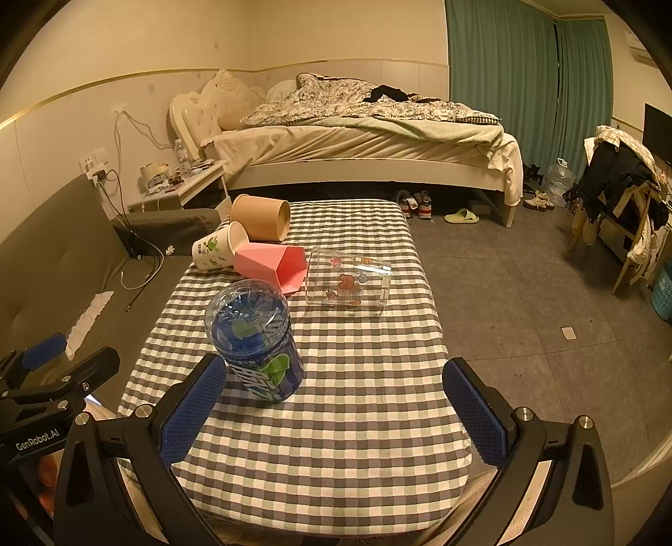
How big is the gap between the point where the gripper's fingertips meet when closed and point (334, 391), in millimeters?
133

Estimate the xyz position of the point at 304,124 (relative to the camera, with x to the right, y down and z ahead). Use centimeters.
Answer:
(-17.3, -88.3, 124.8)

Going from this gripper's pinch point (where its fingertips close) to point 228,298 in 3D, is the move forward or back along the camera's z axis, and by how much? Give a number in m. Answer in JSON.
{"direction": "forward", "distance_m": 0.072}

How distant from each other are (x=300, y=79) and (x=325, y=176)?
97.8 centimetres

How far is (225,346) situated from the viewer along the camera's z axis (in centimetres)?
18.0

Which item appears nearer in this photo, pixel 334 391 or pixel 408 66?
pixel 334 391

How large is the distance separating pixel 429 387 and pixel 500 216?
1.683 meters

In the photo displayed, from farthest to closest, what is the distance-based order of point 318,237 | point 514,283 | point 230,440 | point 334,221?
point 514,283 → point 334,221 → point 318,237 → point 230,440

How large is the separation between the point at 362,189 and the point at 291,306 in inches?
58.35

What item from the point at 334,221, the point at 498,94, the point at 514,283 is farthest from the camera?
the point at 498,94

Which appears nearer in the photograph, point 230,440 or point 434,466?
point 434,466

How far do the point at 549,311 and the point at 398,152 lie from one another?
3.630 ft

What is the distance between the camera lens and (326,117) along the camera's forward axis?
4.032 ft

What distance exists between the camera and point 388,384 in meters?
0.242

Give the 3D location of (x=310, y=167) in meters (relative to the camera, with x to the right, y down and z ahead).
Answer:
(-0.140, -0.640, 1.341)

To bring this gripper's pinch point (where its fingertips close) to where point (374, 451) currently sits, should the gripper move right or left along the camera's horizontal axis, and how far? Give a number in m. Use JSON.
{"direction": "right", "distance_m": 0.033}

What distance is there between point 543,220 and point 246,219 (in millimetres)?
2133

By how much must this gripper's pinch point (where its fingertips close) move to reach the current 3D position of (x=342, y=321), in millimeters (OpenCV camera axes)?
(7, 10, 181)

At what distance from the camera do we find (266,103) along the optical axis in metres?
1.441

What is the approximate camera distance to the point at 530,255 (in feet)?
3.921

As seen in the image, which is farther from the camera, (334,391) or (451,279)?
(451,279)

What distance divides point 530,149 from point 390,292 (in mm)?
3403

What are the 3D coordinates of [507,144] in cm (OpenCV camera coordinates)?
(97.3, -78.3, 107.5)

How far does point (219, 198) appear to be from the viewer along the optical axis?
1344mm

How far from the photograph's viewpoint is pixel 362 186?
1.636m

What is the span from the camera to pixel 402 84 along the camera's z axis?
204.1 centimetres

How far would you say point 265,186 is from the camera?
1441 mm
